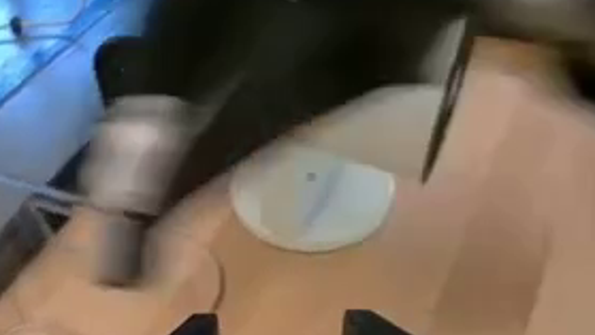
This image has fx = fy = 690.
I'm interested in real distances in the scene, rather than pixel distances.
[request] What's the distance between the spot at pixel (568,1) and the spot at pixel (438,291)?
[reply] Approx. 27.0 centimeters.
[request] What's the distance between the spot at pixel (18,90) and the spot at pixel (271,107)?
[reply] Approx. 213.9 centimeters.
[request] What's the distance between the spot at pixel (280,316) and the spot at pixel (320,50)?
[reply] Approx. 25.4 centimeters.
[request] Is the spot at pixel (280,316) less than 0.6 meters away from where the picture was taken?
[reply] Yes.
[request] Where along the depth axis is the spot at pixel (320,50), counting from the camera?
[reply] Approx. 16.7 centimeters.
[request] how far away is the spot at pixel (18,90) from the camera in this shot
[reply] Approx. 210.8 centimeters.
